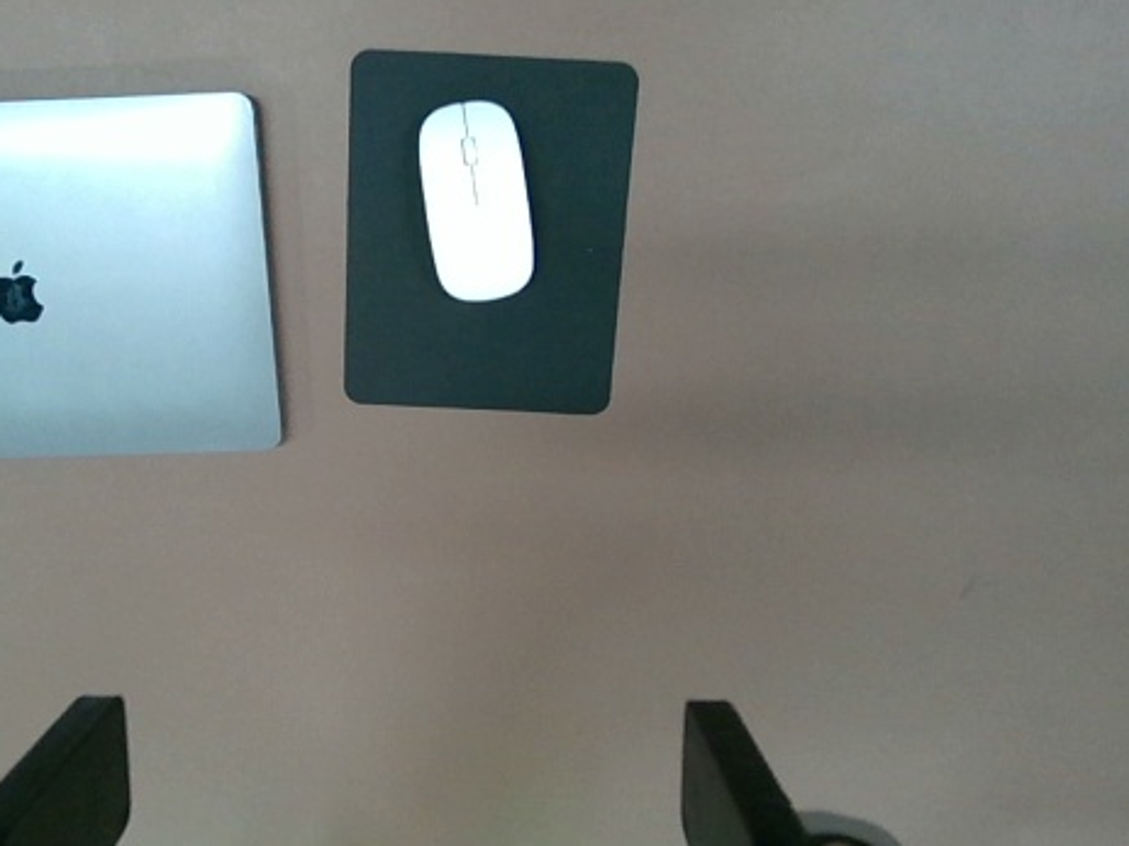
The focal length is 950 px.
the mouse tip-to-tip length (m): 0.11
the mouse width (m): 0.06
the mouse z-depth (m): 0.52
